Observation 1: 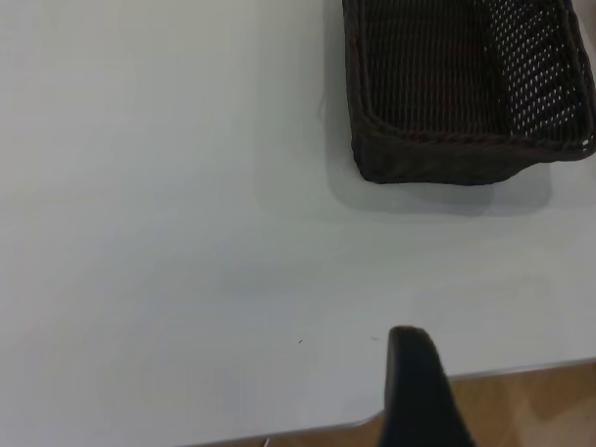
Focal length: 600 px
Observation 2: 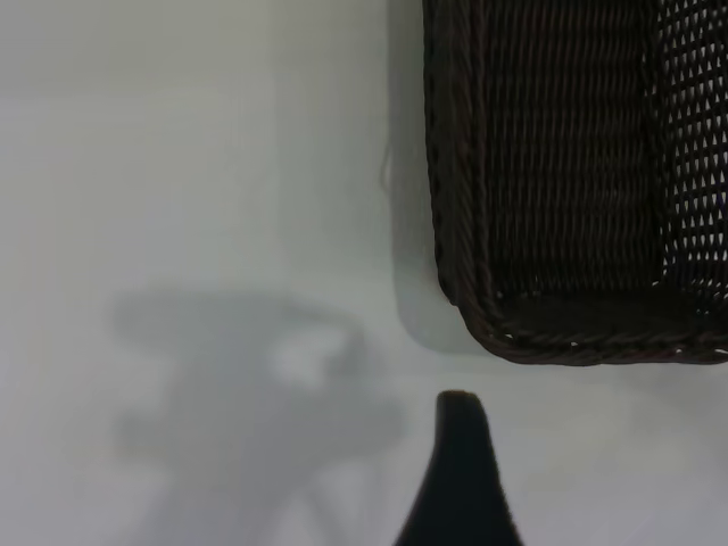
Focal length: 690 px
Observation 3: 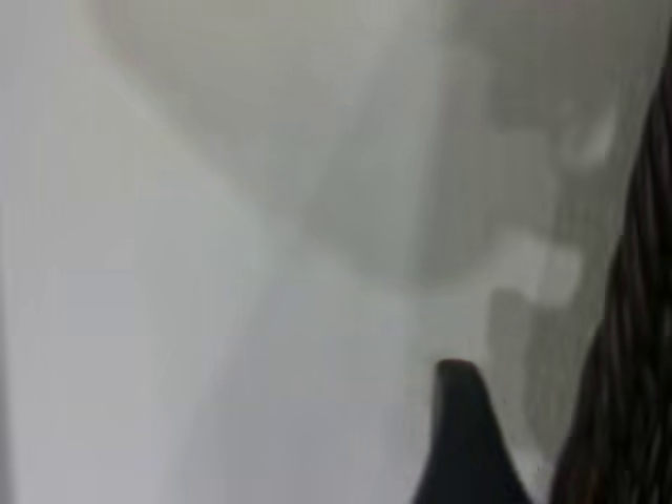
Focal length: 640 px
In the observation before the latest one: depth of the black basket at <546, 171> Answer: approximately 43.1 cm
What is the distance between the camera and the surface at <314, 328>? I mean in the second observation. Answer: approximately 41.0 cm
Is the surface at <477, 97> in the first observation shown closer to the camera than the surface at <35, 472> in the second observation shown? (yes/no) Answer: no
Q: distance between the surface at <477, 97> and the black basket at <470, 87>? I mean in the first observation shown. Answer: approximately 1.3 cm
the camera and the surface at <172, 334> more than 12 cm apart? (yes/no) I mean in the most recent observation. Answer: yes
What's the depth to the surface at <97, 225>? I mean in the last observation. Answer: approximately 30.5 cm
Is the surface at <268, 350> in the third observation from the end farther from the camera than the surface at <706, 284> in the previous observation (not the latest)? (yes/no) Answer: yes
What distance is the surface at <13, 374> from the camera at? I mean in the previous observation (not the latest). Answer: approximately 37.8 cm
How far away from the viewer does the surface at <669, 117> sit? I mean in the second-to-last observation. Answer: approximately 43.6 cm
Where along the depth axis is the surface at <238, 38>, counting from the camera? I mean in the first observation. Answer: approximately 61.4 cm
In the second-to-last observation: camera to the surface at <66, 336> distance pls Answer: approximately 38.5 cm
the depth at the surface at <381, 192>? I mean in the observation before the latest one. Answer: approximately 42.4 cm
